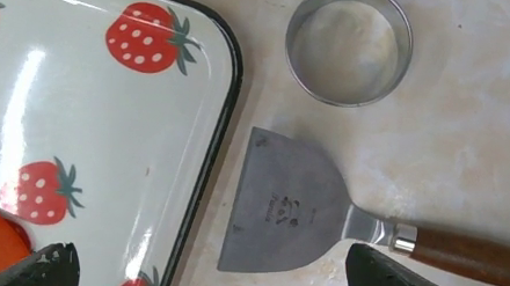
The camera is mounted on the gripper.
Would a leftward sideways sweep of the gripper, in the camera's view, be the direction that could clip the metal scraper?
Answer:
No.
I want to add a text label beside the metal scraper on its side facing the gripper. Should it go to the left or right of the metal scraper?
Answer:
Left.
